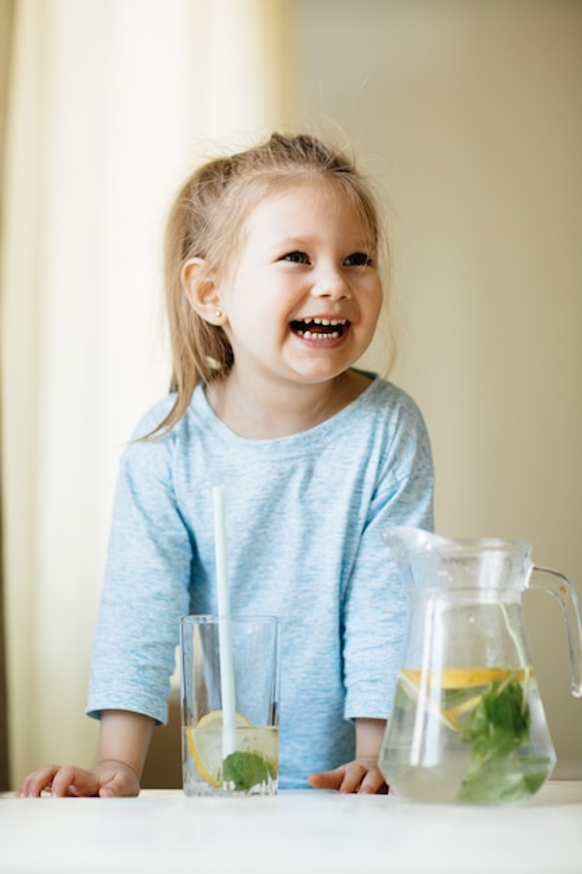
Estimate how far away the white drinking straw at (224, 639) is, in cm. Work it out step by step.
Edge pixels: (219, 487), (229, 756)
Real size ≈ 20.2 cm
Size in the image = sqrt((229 - 219)^2 + (756 - 487)^2) = 269 px
Focal length ≈ 1860 px
Depth = focal length * real size / size in the image = 1860 * 20.2 / 269 = 139.7 cm
